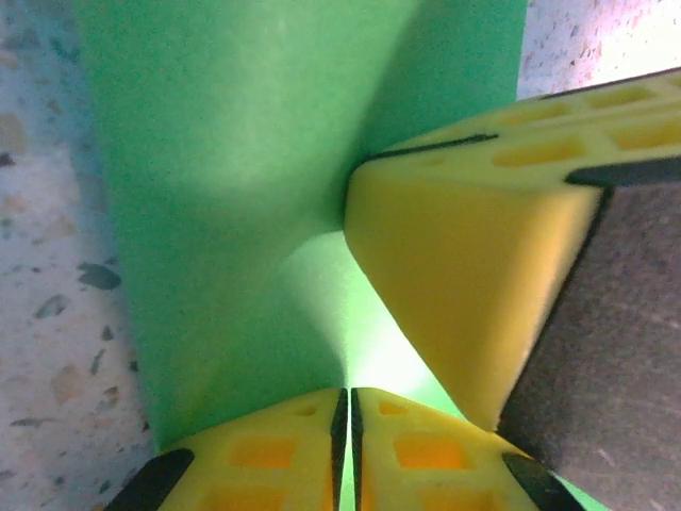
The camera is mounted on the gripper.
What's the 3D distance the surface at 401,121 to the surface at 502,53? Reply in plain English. Straight-line distance, the surface at 401,121 to the surface at 502,53: 0.033 meters.
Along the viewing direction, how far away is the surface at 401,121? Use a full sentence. As far as I can tell, the surface at 401,121 is 0.073 meters from the camera.
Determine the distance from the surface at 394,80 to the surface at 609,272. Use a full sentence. From the surface at 394,80 to the surface at 609,272 it is 0.045 meters.
